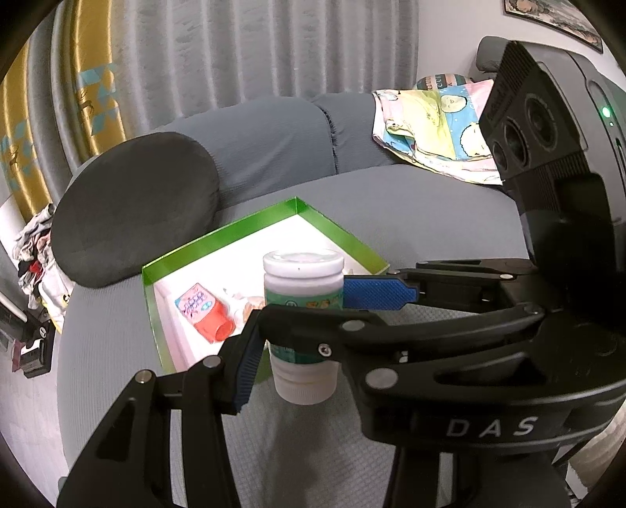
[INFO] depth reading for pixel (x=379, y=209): 17.3 inches
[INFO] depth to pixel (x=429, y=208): 17.5 inches
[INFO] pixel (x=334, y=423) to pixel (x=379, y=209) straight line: 14.6 inches
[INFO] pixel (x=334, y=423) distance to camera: 7.0 inches
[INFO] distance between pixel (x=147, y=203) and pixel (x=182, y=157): 3.8 inches
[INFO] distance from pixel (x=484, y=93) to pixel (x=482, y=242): 22.3 inches
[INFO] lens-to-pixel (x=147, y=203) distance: 11.9 inches
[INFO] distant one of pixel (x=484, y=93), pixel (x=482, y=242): Pixel (x=484, y=93)
